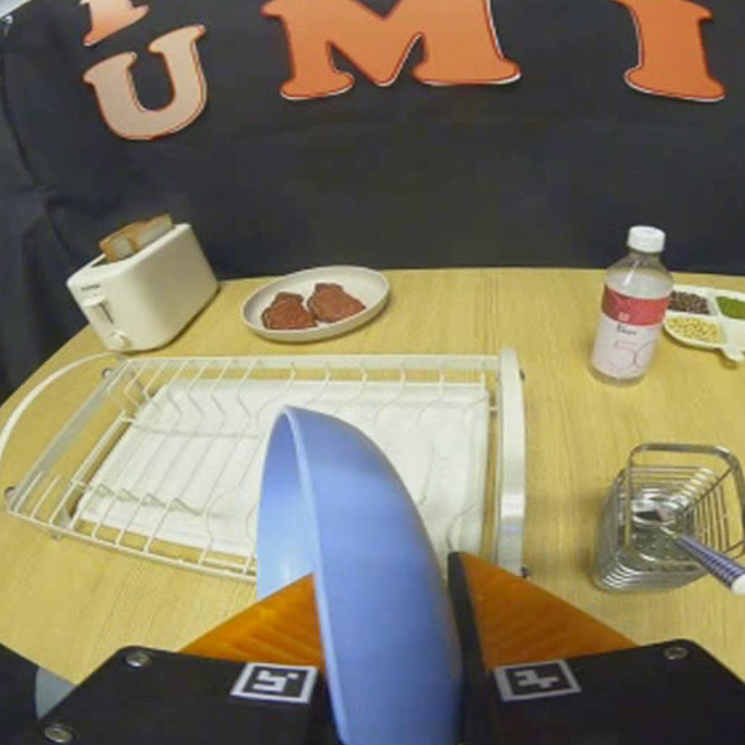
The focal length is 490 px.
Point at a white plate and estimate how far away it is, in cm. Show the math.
Pixel: (362, 281)
Opposite edges: (245, 322), (388, 286)
Apparent span = √((388 - 245)² + (322 - 286)²) = 147 px
Real span ≈ 19.9 cm
Distance from the camera = focal length × real span / apparent span = 490 × 19.9 / 147 = 66.3 cm
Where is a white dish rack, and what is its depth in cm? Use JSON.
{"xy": [136, 482], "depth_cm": 44.1}
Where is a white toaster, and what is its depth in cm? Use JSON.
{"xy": [144, 293], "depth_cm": 55.2}
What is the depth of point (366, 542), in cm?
10.4
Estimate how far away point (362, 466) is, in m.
0.127
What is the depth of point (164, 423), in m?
0.499
